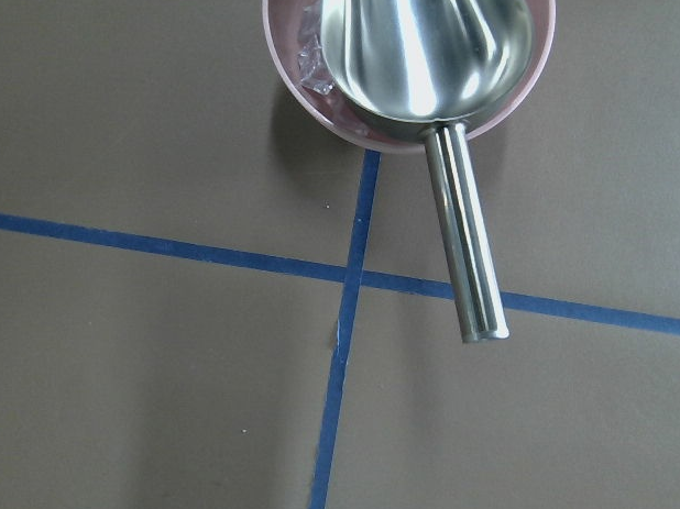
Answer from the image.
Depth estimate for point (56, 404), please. Approx. 0.315 m.
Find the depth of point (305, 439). Approx. 0.313 m.
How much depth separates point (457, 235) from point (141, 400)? Approx. 0.101 m.
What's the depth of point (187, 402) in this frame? Approx. 0.315 m.
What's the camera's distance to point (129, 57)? Approx. 0.329 m.
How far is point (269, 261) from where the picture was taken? Approx. 0.320 m.
